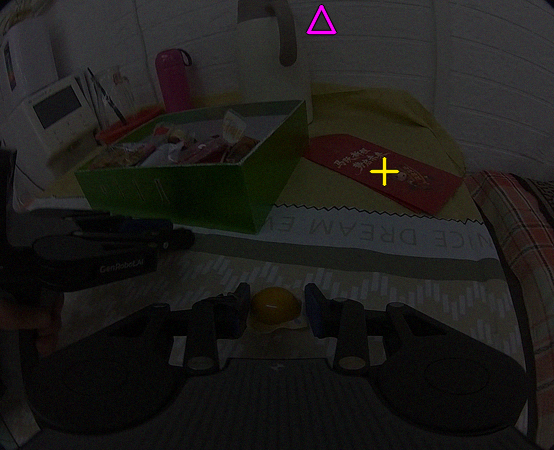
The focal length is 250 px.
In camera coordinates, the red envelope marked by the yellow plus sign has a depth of 28.3 cm.
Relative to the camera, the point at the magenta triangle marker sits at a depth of 37.8 cm.
